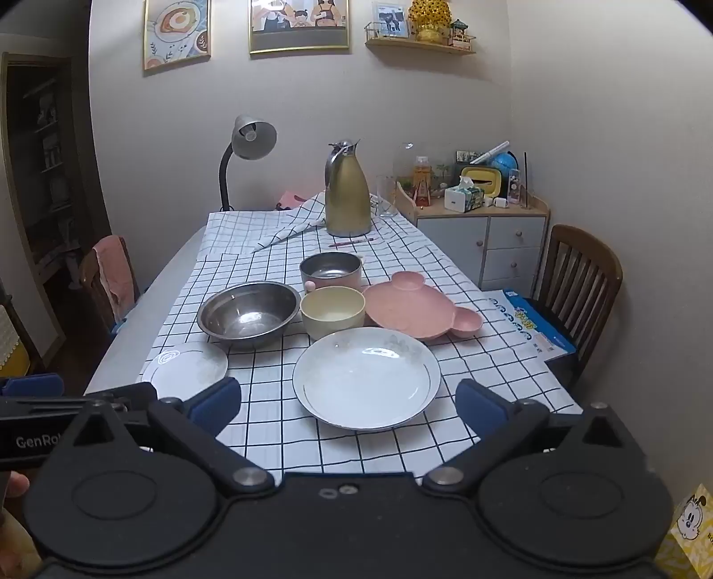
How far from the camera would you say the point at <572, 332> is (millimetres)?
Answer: The point at <572, 332> sits about 1007 millimetres away.
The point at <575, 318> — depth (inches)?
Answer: The point at <575, 318> sits about 39.2 inches away.
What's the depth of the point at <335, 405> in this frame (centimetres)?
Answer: I'd estimate 42.8 centimetres.
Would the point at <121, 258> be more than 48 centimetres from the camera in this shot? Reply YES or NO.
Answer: YES
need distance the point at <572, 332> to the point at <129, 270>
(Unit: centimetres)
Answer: Estimated: 177.9 centimetres.
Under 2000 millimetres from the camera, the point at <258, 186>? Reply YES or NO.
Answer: YES
